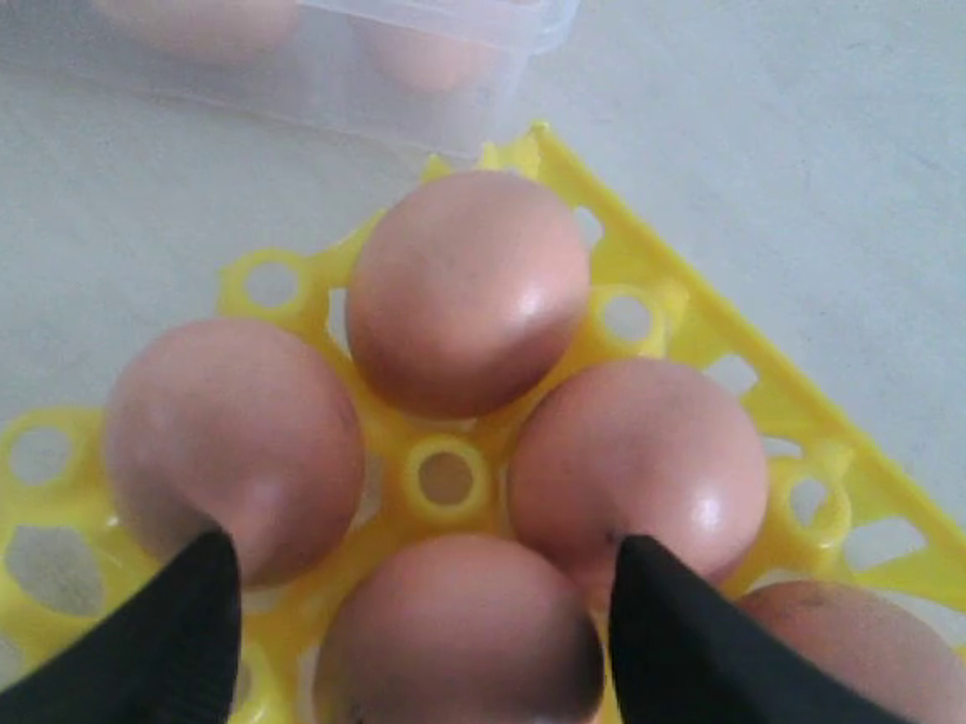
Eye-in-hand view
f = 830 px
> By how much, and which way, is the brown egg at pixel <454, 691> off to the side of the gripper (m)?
0.002 m right
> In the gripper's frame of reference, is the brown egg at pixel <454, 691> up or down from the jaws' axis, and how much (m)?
0.003 m down
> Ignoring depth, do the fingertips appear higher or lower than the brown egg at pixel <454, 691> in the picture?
higher
